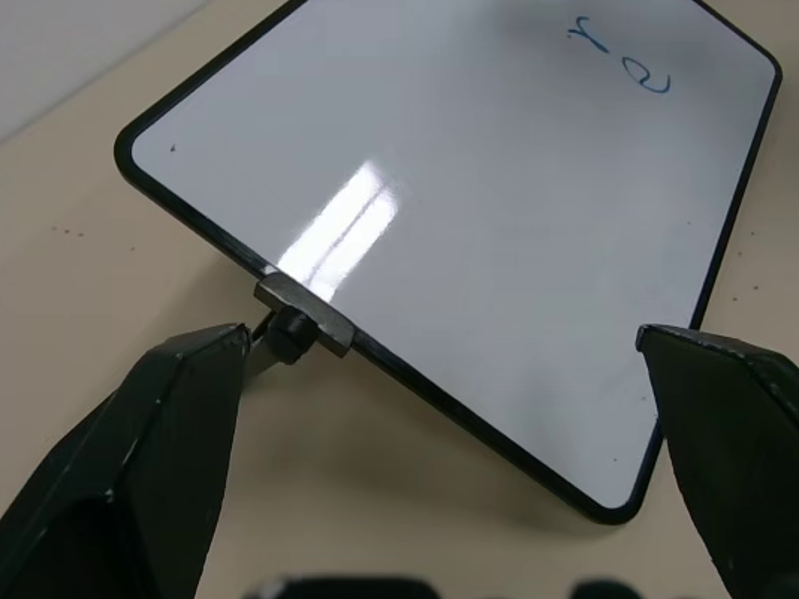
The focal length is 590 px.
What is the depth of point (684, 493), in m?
0.09
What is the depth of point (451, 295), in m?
0.19
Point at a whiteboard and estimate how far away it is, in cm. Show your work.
Pixel: (490, 140)
Opposite edges: (292, 1), (706, 303)
Size in the image = √((706 - 292)² + (303 - 1)²) = 512 px
True size ≈ 19.5 cm
Distance from the camera = focal length × true size / size in the image = 590 × 19.5 / 512 = 22.5 cm
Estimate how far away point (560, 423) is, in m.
0.19
